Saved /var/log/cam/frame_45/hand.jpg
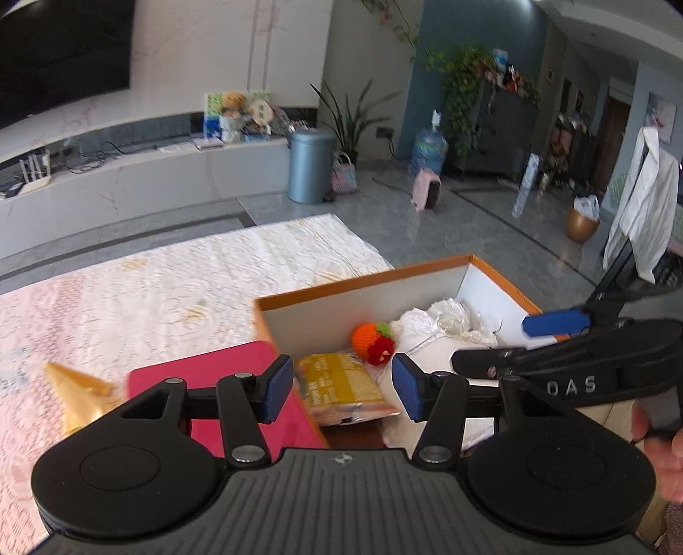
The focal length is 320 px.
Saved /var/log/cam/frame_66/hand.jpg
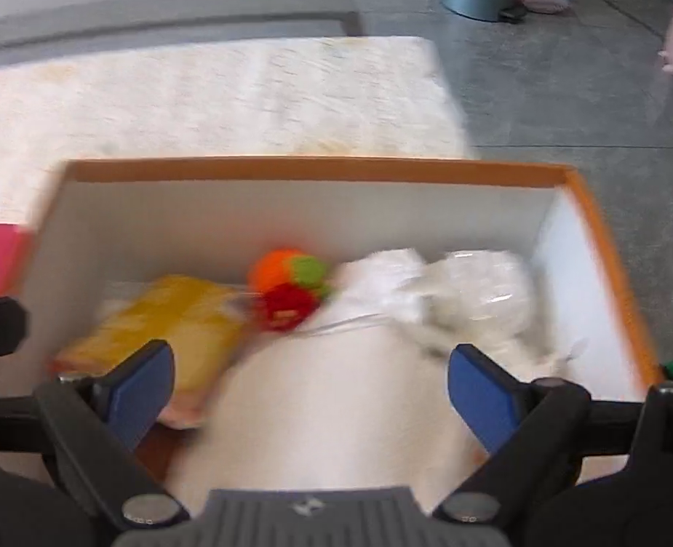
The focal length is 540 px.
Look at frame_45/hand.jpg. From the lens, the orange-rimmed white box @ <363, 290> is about 0.33m away.
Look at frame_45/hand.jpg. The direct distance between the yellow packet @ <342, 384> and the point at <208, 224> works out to 1.37m.
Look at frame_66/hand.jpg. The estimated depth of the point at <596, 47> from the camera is 1.46m.
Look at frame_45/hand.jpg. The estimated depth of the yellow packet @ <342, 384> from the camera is 0.28m.
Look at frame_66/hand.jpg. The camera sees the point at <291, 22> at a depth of 1.45m.
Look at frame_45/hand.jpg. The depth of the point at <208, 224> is 1.43m.
